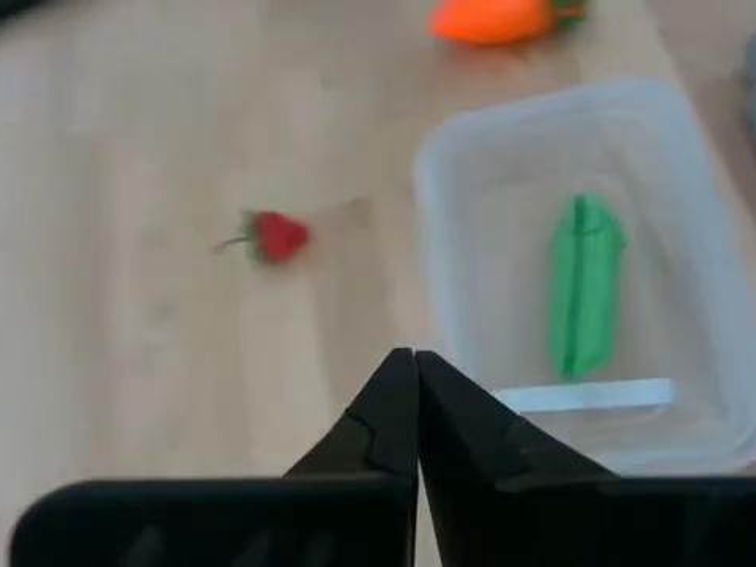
Q: If the robot picked up the green pod, which horizontal direction would it need to carry it to reach the small red strawberry @ [276, 235]?
[A] right
[B] left
A: B
Q: quick one: in the image, would the small red strawberry @ [276, 235] go down or up to get to the container @ [671, 415]?
[A] up
[B] down
A: B
Q: Across the image, toward the small red strawberry @ [276, 235], which way does the container @ [671, 415] need to go? Left or right?
[A] right
[B] left
A: B
Q: Image-space vertical direction needed to move the green pod onto the container @ [671, 415]: up or down?
[A] down
[B] up
A: A
